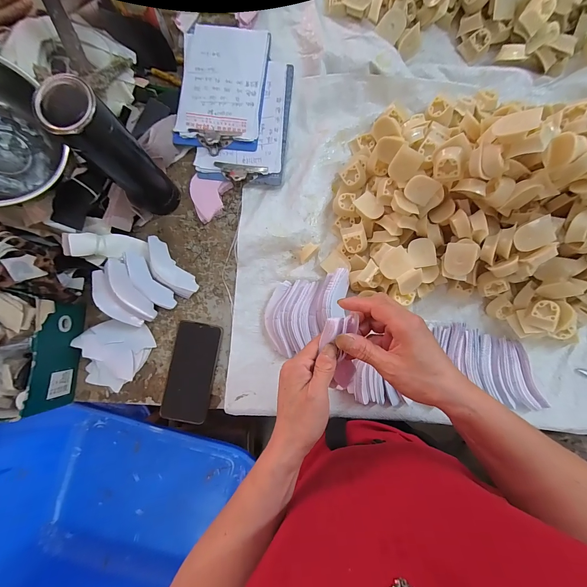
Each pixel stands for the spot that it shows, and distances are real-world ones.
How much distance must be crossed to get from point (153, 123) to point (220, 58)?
171mm

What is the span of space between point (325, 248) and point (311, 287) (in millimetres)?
84

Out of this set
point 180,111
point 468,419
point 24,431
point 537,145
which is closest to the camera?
point 468,419

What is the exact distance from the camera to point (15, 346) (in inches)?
17.46

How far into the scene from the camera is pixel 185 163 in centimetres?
53.8

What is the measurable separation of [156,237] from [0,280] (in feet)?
0.692

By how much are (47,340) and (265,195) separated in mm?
408

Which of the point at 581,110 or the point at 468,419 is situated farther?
the point at 581,110

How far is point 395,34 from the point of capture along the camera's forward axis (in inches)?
21.28

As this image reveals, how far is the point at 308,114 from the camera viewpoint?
54.3 cm

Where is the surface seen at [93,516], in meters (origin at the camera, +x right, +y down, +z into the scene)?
(-0.504, 0.562, 0.707)

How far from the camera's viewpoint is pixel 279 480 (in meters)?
0.252

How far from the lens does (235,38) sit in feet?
1.776

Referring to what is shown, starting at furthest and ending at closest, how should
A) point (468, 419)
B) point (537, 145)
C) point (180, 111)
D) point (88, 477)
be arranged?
point (88, 477) → point (180, 111) → point (537, 145) → point (468, 419)

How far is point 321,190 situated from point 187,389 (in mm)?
409

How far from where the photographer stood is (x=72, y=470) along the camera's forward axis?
27.80 inches

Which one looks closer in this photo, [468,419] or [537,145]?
[468,419]

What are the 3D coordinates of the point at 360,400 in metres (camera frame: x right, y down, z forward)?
(0.107, 0.170, 0.450)

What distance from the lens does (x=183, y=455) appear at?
0.719 meters

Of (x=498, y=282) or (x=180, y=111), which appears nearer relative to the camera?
(x=498, y=282)

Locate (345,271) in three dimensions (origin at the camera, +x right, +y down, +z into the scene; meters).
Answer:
(0.082, -0.034, 0.457)

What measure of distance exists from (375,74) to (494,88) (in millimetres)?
219

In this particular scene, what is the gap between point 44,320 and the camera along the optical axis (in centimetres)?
41.6
